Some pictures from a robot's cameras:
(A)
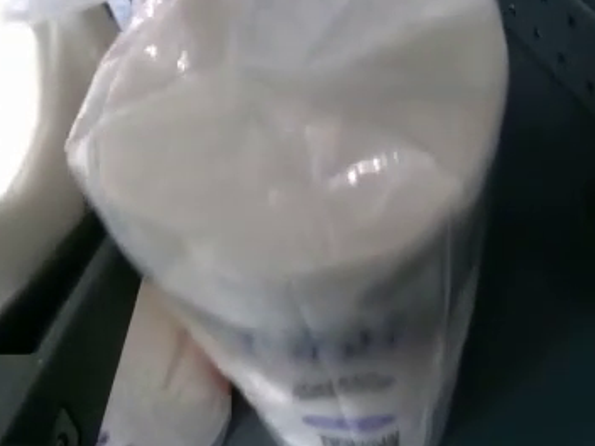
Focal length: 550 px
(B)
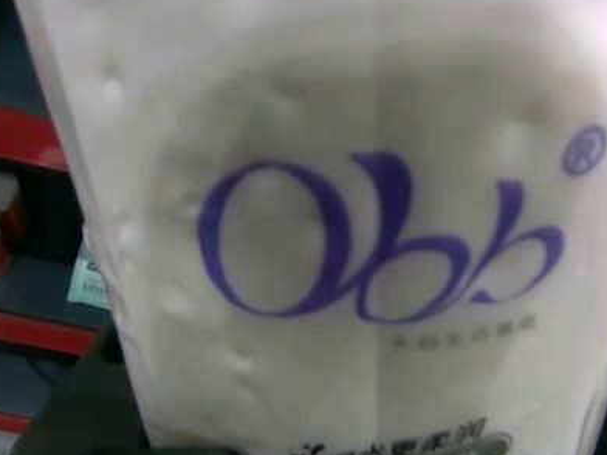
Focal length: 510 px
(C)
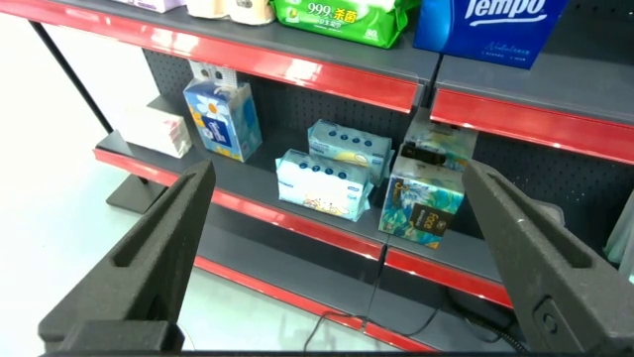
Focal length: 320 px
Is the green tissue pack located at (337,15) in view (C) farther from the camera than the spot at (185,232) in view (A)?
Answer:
yes
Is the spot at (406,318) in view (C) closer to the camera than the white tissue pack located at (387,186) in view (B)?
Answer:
no
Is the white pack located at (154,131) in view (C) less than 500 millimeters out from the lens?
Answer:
no
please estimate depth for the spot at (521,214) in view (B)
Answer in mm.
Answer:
51 millimeters
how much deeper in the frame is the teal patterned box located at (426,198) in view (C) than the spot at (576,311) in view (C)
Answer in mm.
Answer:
518 millimeters
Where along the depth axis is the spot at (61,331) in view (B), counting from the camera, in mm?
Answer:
730 millimeters
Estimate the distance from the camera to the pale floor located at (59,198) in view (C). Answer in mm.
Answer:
1433 millimeters
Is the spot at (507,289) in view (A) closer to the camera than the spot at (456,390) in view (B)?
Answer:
no
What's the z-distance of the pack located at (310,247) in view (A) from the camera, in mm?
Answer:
83 millimeters
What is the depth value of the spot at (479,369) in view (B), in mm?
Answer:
59 millimeters
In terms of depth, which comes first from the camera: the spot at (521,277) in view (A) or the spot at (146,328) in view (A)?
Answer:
the spot at (146,328) in view (A)
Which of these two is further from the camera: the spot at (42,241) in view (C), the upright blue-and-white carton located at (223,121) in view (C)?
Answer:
the spot at (42,241) in view (C)
